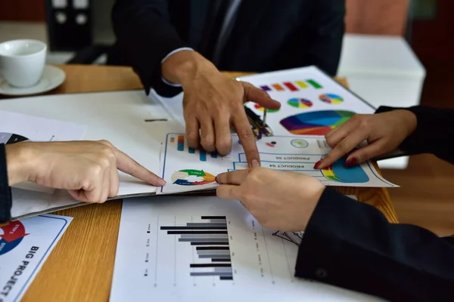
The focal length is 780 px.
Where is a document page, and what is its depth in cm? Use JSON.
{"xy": [271, 156], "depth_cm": 91.0}
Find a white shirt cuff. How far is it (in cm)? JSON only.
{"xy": [166, 57], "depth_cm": 105.9}
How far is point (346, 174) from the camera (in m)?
0.879
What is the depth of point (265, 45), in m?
1.302
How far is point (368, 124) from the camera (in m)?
0.934
